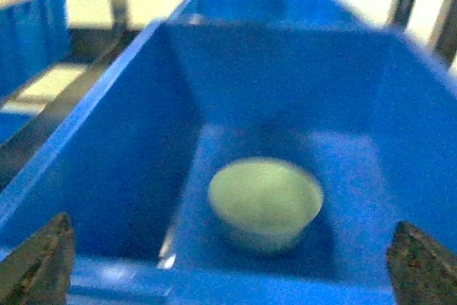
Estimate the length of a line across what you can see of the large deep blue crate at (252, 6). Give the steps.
Actual span ≈ 32.9 cm
Edge pixels: (181, 4), (349, 9)
Span in pixels = √((349 − 181)² + (9 − 4)²) = 168 px
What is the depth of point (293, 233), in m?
0.414
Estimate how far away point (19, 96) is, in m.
0.916
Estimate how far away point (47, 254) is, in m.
0.083
